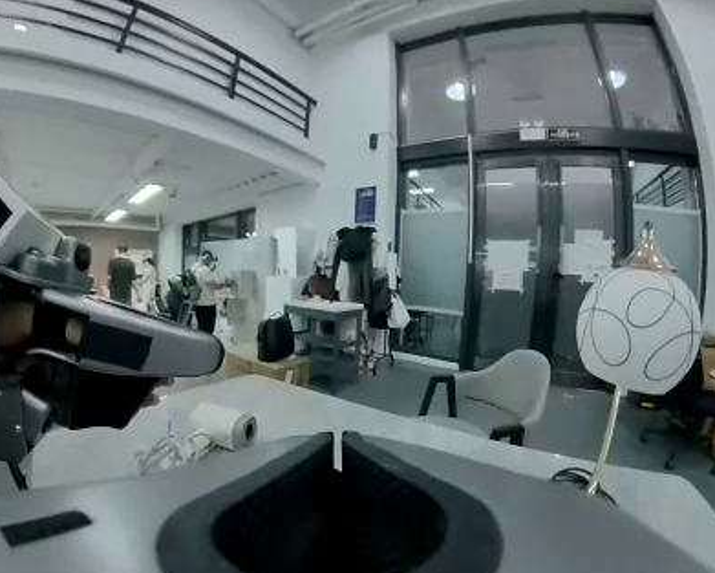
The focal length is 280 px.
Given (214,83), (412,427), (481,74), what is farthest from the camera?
(481,74)

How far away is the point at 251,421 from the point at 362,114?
3783 millimetres

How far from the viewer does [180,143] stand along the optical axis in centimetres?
243.4

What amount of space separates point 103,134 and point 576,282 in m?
5.165

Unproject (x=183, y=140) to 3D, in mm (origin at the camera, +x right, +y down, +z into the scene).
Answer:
(-1637, -1427, 2203)

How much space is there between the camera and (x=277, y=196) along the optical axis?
4.060 m

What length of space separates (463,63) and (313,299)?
3505 millimetres

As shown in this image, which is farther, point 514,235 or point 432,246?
point 432,246

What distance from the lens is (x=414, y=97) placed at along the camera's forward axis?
3.284 meters

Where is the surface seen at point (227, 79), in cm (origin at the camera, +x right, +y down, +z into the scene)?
(-139.8, -231.7, 249.0)

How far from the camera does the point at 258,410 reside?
59.8 cm

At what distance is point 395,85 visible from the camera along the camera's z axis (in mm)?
3291

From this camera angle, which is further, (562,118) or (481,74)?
(481,74)

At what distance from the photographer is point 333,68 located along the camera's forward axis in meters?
3.502

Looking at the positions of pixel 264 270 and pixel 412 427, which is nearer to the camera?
pixel 412 427

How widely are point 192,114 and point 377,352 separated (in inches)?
120.81

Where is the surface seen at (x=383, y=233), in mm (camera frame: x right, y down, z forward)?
(284, -585, 3023)

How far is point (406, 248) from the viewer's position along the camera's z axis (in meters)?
3.399

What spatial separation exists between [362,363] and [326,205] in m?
2.072

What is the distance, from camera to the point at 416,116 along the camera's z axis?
327.7cm

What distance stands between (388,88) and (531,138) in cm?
180.4

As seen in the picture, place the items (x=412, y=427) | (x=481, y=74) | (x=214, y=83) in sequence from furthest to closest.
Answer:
(x=481, y=74) → (x=214, y=83) → (x=412, y=427)

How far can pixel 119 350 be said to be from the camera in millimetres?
111
